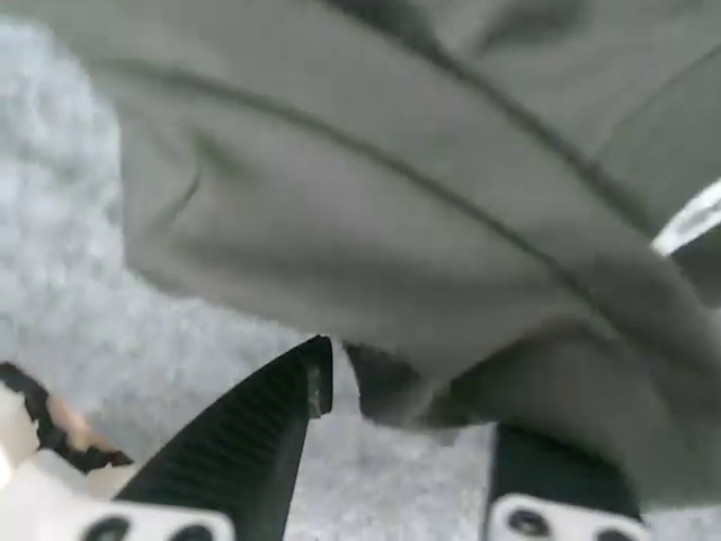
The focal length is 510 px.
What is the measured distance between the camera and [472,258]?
11.3cm

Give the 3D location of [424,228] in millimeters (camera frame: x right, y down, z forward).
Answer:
(15, -8, 112)

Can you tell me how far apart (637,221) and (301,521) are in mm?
157

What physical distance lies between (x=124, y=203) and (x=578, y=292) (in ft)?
0.358

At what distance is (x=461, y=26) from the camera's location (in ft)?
0.314

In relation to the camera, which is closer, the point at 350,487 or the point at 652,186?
the point at 652,186

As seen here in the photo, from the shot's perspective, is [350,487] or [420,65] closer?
[420,65]

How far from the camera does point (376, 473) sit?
0.170 m

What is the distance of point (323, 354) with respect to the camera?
126 mm

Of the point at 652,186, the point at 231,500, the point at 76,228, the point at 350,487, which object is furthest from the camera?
the point at 350,487

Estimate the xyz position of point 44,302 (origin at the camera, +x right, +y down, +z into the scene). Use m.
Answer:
(-0.094, 0.011, 0.156)

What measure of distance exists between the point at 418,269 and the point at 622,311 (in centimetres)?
4.6

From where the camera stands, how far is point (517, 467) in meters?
0.086

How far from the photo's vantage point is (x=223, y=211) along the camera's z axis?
12.2cm

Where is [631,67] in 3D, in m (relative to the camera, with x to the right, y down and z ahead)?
(0.051, -0.037, 0.094)

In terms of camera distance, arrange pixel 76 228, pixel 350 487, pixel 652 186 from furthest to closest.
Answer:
pixel 350 487 > pixel 76 228 > pixel 652 186

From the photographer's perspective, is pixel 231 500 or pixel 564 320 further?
pixel 564 320

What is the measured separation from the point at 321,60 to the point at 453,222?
0.142 ft

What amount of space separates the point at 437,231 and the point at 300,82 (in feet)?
0.141

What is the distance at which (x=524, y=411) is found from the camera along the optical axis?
0.103 m

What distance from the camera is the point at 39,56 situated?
115 mm

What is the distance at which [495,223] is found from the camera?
0.111 meters
